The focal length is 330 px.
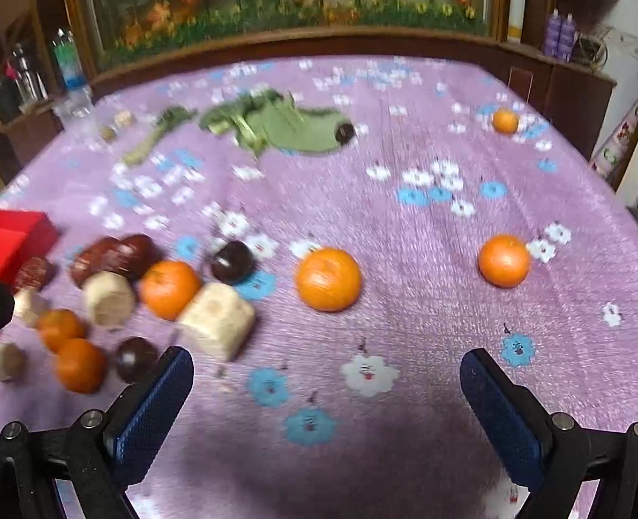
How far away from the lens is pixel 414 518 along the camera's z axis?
0.350 feet

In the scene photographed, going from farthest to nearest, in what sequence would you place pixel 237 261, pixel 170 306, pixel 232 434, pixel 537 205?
1. pixel 537 205
2. pixel 237 261
3. pixel 170 306
4. pixel 232 434

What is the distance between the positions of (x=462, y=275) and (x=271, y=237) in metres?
0.133

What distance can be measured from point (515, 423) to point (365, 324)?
0.116 metres

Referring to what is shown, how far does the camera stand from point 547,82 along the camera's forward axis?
3.136 ft

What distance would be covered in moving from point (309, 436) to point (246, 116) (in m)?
0.356

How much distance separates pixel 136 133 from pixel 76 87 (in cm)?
124.4

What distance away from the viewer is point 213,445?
0.136m

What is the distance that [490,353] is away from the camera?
0.524 feet

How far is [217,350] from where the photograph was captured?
0.155m

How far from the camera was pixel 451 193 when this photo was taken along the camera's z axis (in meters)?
0.257

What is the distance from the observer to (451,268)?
201mm

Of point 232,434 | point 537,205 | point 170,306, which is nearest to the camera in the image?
point 232,434

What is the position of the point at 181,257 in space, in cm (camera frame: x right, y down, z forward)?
(-9.9, -0.1, 22.4)

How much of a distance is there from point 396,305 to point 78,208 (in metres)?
0.336

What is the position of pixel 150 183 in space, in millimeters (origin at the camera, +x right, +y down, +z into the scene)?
(-176, -78, 303)

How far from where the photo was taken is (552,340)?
0.157m

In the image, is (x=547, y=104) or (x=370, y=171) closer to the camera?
(x=370, y=171)

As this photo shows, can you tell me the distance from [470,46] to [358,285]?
134.5 cm

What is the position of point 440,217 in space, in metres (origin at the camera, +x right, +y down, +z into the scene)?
(0.091, -0.031, 0.236)

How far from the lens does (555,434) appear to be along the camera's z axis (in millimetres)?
56

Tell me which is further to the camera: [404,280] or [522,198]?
[522,198]

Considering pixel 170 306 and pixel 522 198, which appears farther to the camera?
pixel 522 198
